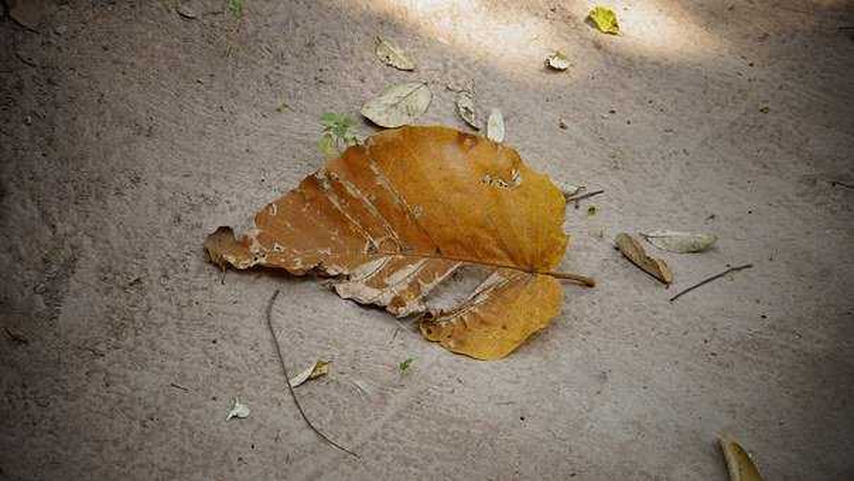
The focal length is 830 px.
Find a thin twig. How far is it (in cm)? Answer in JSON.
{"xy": [289, 378], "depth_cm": 47.0}
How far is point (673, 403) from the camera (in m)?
0.489
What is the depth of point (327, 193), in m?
0.516
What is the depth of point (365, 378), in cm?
47.7
